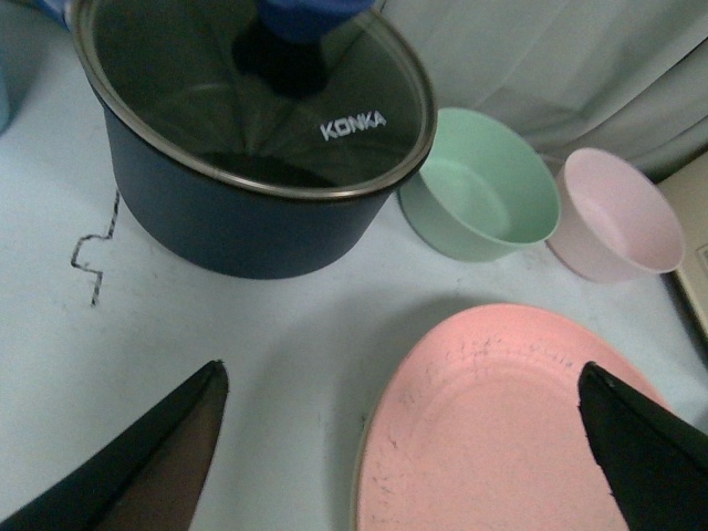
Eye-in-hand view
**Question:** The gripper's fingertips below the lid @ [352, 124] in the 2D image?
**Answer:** yes

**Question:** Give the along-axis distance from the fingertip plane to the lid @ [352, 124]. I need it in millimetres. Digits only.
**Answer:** 129

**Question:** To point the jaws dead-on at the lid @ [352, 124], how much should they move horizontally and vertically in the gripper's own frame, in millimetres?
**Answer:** 9 left / 27 up

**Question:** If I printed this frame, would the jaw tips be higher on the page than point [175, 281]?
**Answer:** no

